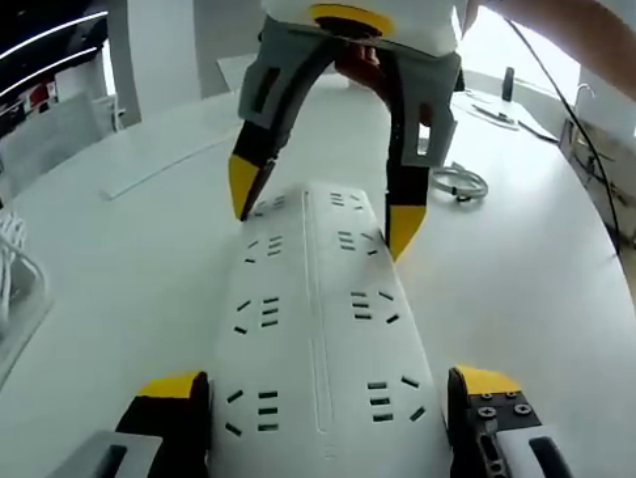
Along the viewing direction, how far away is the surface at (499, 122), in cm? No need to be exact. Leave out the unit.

58

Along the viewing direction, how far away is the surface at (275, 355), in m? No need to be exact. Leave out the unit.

0.10

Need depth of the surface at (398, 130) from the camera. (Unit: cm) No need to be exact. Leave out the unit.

13

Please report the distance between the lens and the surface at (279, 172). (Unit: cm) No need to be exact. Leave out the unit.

30

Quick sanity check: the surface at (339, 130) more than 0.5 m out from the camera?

No

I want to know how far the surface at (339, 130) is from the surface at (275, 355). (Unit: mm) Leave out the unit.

398

